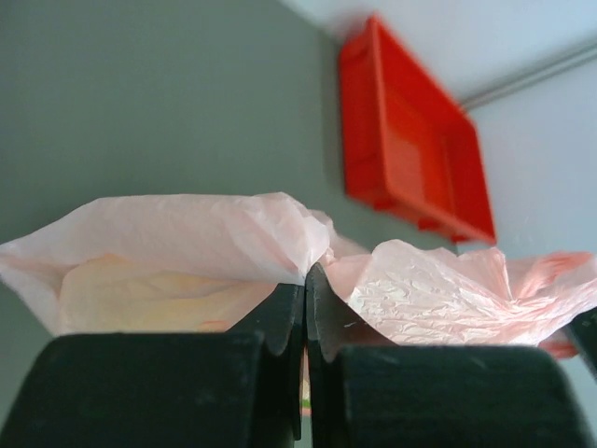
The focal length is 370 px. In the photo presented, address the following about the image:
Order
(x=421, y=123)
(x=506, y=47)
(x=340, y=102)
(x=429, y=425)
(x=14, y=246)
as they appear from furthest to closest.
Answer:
(x=421, y=123), (x=506, y=47), (x=340, y=102), (x=14, y=246), (x=429, y=425)

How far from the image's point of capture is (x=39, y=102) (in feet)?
0.846

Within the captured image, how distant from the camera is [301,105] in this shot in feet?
1.600

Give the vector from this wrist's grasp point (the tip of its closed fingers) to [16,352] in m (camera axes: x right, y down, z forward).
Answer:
(-0.177, 0.059, 0.071)

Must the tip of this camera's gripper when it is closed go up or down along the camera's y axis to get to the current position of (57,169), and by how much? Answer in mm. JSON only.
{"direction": "up", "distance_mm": 59}

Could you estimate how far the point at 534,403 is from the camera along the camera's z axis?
31 millimetres

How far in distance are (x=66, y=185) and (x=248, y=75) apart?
244mm

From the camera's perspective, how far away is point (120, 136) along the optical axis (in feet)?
0.972

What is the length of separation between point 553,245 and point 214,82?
707 mm

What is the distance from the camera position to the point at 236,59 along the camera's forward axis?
0.414 meters

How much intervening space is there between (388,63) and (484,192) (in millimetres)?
358

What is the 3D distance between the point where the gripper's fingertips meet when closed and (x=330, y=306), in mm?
48

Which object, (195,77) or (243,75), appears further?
(243,75)

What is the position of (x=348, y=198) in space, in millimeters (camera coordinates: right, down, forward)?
(65, -38, 522)

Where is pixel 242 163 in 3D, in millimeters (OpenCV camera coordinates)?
(-64, -65, 388)

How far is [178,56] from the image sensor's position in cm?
35.6

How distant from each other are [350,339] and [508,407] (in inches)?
1.96

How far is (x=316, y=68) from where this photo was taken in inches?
21.09

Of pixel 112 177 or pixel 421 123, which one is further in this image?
pixel 421 123

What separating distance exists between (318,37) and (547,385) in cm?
60.7

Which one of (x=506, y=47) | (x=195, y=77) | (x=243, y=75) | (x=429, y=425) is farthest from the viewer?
(x=506, y=47)

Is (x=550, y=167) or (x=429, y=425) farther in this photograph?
(x=550, y=167)

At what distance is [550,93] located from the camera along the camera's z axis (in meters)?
0.745

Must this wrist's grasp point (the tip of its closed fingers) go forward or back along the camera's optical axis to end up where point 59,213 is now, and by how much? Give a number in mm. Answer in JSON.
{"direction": "forward", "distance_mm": 103}

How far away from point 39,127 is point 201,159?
0.131 metres

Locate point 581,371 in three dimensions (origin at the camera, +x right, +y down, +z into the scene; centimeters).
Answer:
(51.9, 27.2, 67.1)

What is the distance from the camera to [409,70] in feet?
2.146
